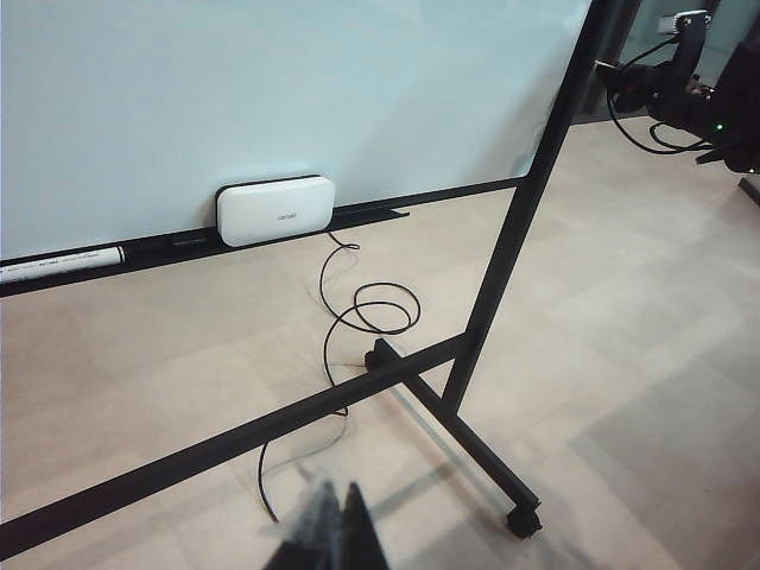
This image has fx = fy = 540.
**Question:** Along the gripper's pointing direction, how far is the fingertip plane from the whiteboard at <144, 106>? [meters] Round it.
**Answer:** 0.40

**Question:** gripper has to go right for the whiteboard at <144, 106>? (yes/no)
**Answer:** No

